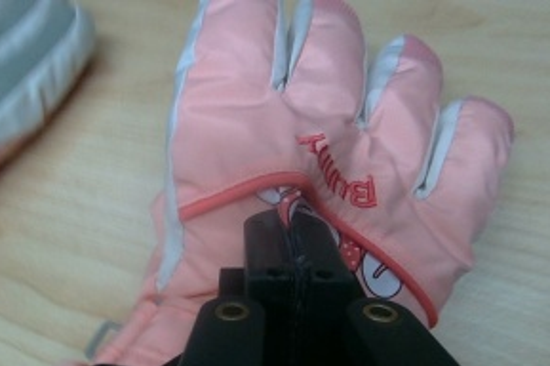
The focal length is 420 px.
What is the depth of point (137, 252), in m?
0.156
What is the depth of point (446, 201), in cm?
11.7
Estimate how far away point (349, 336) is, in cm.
7.0
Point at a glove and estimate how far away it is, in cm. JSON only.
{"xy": [318, 136], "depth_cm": 12.0}
